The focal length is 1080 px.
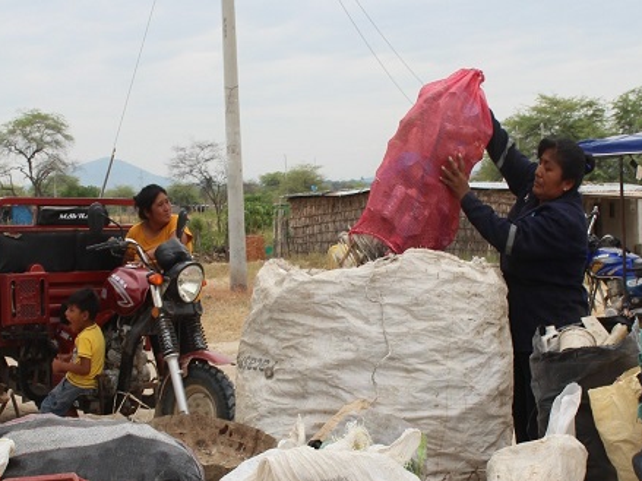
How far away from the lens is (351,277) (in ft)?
13.4

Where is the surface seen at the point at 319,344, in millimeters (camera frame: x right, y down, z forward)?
(-5, 392, 4077)

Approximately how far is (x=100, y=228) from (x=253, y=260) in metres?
21.1

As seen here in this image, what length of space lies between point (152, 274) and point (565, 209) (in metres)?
2.32

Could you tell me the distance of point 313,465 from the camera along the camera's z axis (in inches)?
108

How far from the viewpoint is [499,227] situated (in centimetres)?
419

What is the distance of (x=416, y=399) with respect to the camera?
394cm

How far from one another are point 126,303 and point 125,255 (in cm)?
66

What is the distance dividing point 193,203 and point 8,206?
138 feet

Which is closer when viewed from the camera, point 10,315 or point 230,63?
point 10,315

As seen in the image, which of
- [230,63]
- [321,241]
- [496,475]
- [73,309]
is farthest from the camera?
[321,241]

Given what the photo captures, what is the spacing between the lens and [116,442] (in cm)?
318

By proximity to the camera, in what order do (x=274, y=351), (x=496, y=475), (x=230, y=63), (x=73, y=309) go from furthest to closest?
(x=230, y=63)
(x=73, y=309)
(x=274, y=351)
(x=496, y=475)

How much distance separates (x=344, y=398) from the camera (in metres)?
4.01

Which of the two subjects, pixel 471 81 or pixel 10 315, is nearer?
pixel 471 81

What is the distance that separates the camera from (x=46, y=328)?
20.9 feet

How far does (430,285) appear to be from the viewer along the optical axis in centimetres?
401

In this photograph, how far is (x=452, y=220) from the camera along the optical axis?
4.53 metres

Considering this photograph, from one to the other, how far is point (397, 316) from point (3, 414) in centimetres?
443

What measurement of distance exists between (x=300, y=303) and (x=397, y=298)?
0.37 m

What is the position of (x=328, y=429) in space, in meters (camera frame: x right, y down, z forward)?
(0.02, 0.63, 3.60)

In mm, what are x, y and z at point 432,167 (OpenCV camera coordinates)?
(442, -289, 4345)

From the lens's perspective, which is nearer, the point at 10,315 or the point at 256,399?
the point at 256,399
